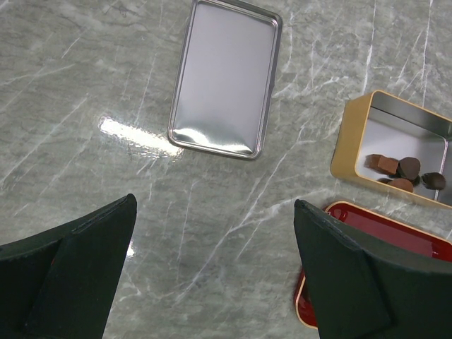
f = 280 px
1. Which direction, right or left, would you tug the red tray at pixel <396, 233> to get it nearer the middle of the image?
Left.
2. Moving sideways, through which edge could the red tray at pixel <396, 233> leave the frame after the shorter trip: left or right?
Right.
